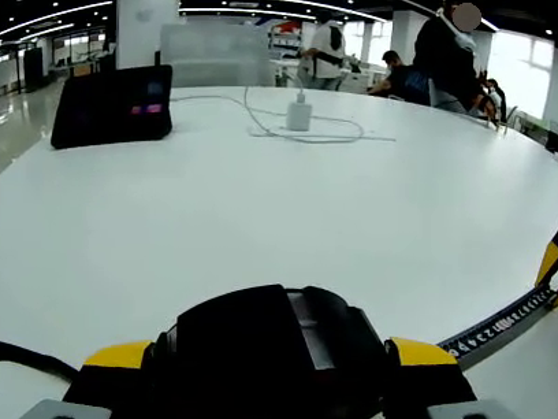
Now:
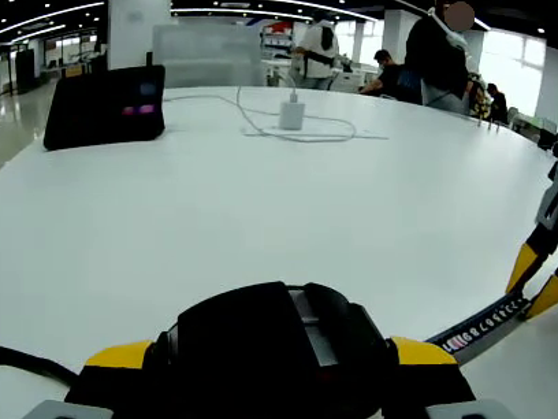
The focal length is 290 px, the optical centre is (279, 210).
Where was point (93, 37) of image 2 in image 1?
[102, 36]
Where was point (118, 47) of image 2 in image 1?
[126, 46]
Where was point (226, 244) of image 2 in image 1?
[231, 245]
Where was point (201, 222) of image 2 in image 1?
[207, 222]
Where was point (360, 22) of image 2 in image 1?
[368, 23]
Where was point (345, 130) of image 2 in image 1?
[352, 131]
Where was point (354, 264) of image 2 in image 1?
[359, 267]
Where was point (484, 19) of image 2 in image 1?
[493, 21]
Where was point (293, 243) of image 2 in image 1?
[298, 244]
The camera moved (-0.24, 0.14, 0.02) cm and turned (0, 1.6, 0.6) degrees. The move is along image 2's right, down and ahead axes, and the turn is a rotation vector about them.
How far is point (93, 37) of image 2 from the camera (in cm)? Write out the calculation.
In image 1: (102, 36)
Lens distortion: too large to triangulate
Depth ~ 371.0 cm
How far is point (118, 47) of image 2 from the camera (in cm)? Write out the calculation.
In image 1: (126, 46)
Lens distortion: too large to triangulate
Depth ~ 316.8 cm
